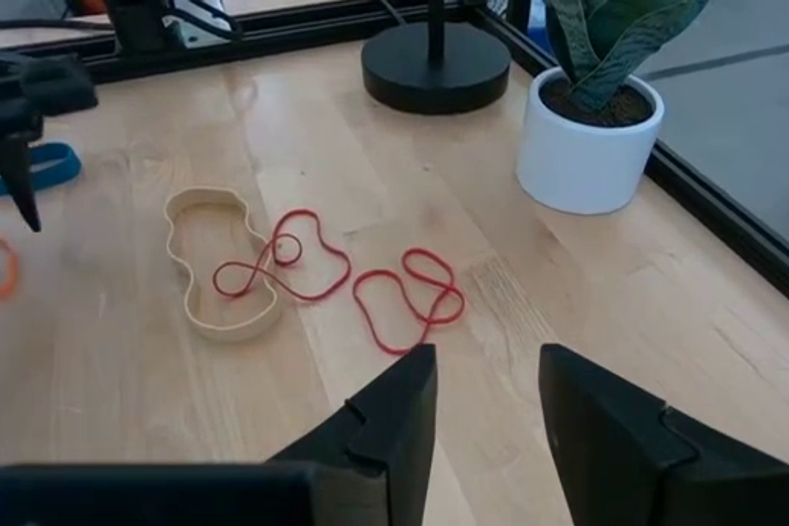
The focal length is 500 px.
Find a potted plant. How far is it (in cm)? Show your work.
Location: (594, 113)
Edge pixels: (532, 84), (662, 111)
Span in pixels = √((662 − 532)² + (111 − 84)²) = 133 px
True span ≈ 9.4 cm
Distance from the camera = focal length × true span ÷ span in pixels = 500 × 9.4 ÷ 133 = 35.3 cm
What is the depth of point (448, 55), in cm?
49.1
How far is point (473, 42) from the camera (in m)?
0.513
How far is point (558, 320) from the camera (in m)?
0.314
